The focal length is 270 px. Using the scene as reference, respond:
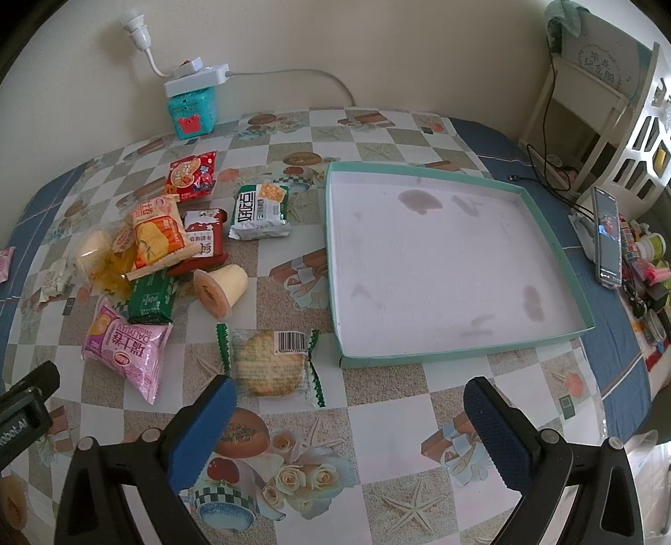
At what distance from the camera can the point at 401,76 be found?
0.44 meters

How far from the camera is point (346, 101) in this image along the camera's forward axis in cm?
47.9

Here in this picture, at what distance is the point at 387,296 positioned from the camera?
0.784ft

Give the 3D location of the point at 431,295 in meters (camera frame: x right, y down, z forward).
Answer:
(0.089, 0.020, 0.242)

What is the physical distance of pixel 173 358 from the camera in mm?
196

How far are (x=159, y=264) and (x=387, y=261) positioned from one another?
20.6 cm

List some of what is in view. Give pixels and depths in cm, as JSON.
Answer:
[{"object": "red bag", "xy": [192, 176], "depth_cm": 29.1}, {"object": "green pack", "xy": [150, 296], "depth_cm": 19.9}, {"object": "shallow teal box", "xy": [564, 269], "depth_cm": 25.5}, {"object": "round biscuit", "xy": [269, 362], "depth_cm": 18.1}, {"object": "teal tin", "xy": [192, 110], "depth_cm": 36.4}, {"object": "orange-yellow bag", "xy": [158, 233], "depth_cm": 19.4}]

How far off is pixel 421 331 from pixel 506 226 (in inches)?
8.31

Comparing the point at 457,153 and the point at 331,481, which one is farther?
the point at 457,153

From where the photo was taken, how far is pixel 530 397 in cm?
18.5

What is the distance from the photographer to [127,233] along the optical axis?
0.739 ft

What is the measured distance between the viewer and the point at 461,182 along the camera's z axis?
1.076 ft

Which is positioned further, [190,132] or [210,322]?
[190,132]

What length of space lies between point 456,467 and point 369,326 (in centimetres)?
13.7

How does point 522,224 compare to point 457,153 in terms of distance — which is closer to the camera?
point 522,224

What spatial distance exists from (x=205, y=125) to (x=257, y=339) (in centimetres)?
42.0

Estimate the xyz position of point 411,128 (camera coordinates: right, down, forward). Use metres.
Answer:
(0.138, -0.274, 0.448)

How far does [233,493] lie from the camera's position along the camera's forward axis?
137 mm
